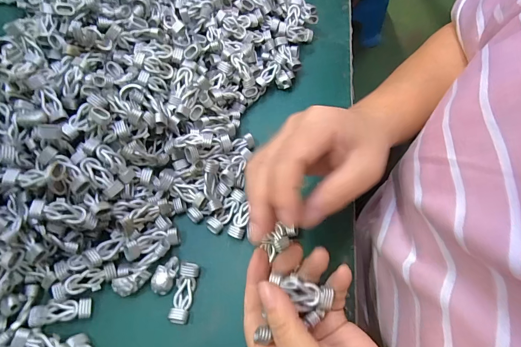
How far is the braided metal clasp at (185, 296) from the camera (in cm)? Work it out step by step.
Endpoints: (191, 262), (176, 324)
Actual size ≈ 5.3 cm
Apparent size = √((191 − 176)² + (324 − 262)²) = 64 px
Focal length ≈ 330 px
Distance = focal length × actual size / apparent size = 330 × 5.3 / 64 = 27.3 cm
